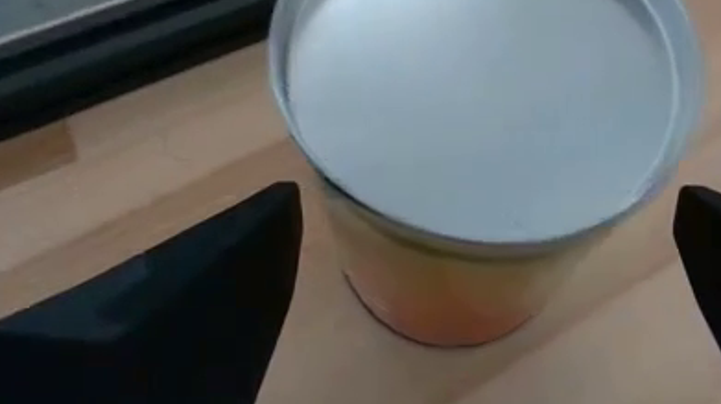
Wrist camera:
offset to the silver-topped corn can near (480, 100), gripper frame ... 1 cm to the left / 3 cm up / 2 cm back
